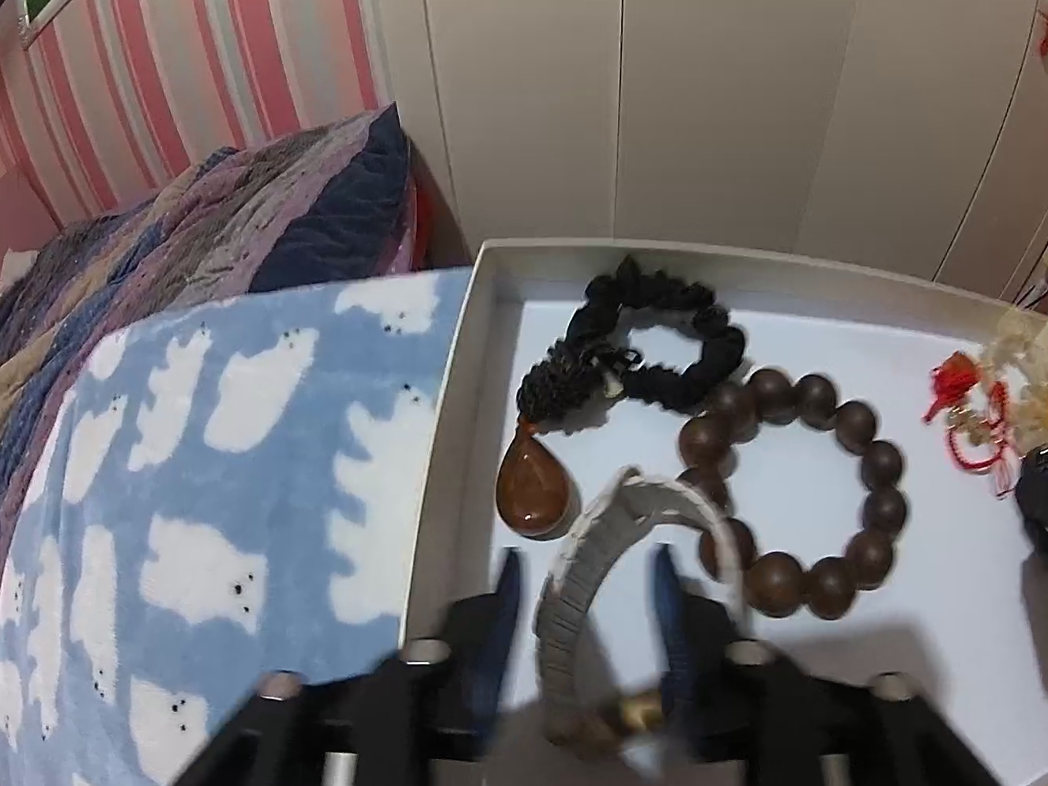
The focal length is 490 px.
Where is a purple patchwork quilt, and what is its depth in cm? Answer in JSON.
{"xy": [191, 230], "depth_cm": 67.8}
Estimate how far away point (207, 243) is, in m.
0.641
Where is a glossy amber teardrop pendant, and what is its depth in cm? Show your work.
Position in the image: (533, 491)
Opposite edges: (498, 512), (562, 463)
Apparent size = sqrt((562 - 498)**2 + (512 - 463)**2) = 81 px
Real size ~ 2.6 cm
Depth = focal length * real size / apparent size = 490 * 2.6 / 81 = 15.7 cm
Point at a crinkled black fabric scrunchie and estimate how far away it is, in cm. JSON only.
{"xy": [664, 349], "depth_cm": 19.8}
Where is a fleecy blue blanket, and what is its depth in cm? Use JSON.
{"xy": [214, 491], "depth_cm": 15.8}
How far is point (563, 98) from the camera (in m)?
0.687
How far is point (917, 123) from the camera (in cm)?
62.7
